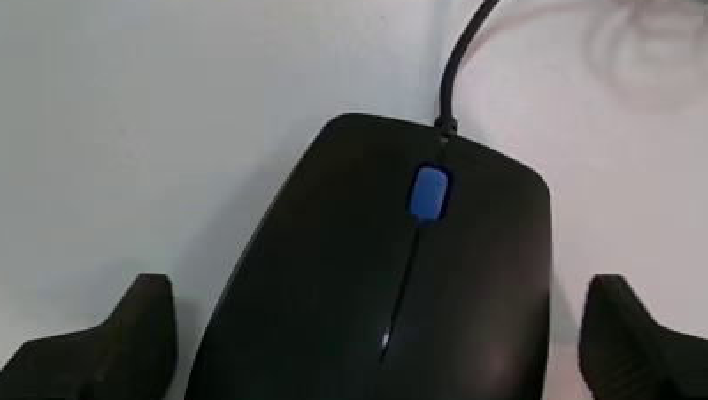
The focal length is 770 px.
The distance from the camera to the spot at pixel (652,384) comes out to 4.7 inches.
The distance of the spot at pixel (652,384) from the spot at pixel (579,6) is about 5.1 inches.
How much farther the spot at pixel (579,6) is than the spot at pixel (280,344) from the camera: 3.5 inches.
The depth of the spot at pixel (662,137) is 7.9 inches.
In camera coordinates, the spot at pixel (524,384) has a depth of 5.3 inches.
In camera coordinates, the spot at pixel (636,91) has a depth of 8.1 inches.
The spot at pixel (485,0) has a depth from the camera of 8.3 inches.
